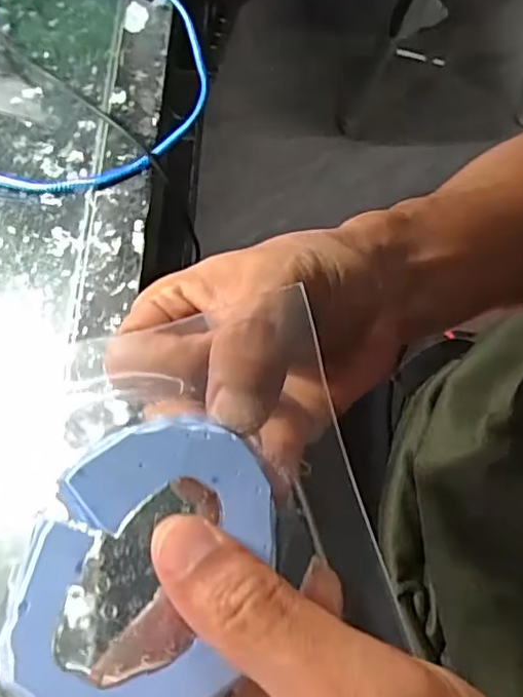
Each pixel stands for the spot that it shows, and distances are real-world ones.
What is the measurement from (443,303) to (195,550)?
6.88 inches

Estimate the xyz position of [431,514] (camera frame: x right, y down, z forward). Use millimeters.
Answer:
(111, 109, 402)

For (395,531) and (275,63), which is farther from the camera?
(275,63)

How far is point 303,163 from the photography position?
4.180 feet

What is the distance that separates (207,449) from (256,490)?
17mm

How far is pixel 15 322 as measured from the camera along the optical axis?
1.062 ft

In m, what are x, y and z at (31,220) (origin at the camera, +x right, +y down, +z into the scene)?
(-0.131, -0.073, 0.343)

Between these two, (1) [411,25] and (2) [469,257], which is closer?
(2) [469,257]

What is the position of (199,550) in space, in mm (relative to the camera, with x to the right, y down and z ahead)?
(-14, 47, 142)

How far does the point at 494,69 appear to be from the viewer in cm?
144.8

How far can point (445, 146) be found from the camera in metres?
1.323

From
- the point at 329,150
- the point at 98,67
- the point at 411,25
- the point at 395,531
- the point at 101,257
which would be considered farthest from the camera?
the point at 329,150

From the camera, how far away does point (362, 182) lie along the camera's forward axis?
1296 millimetres

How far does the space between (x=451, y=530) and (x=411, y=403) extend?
133 mm

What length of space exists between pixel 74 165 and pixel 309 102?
48.23 inches

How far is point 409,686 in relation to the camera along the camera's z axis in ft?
0.396

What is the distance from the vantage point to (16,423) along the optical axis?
0.309 m

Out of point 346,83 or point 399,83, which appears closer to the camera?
point 399,83

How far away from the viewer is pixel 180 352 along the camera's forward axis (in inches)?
7.76

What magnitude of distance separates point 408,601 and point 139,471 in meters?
0.349

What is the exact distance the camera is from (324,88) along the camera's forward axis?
143.5 cm

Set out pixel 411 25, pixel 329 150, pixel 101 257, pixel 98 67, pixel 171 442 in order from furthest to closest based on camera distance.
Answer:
pixel 329 150
pixel 411 25
pixel 98 67
pixel 101 257
pixel 171 442

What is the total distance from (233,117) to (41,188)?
1208 millimetres
